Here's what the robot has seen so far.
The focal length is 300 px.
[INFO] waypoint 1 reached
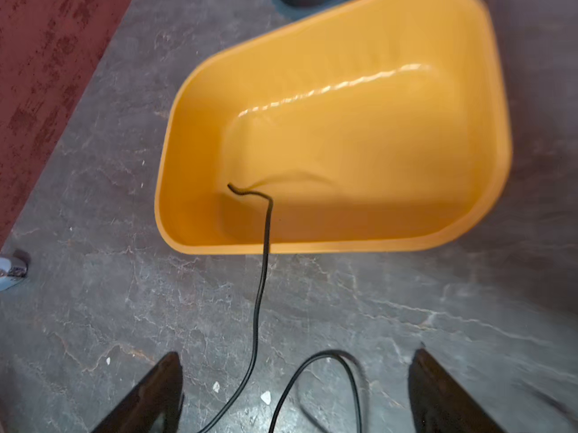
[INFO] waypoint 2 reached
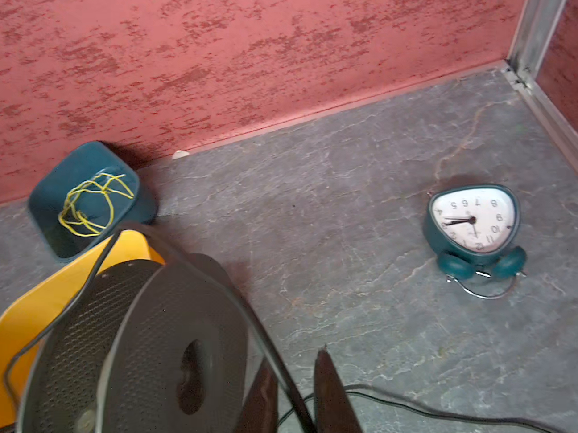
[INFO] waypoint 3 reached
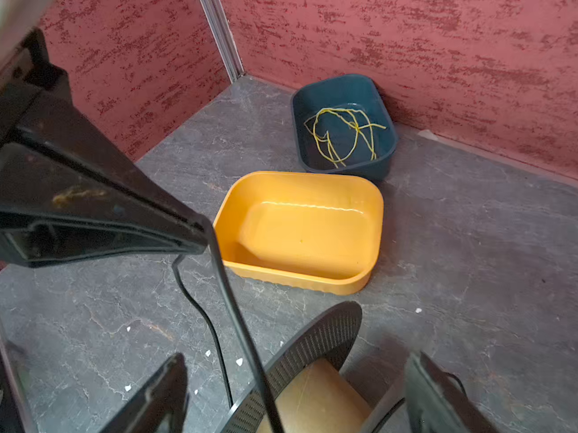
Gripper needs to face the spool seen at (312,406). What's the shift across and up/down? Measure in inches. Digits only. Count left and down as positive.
-0.7, 5.8

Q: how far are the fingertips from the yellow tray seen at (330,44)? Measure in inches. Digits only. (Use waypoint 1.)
8.8

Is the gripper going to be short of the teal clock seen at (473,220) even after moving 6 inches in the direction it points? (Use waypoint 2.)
yes

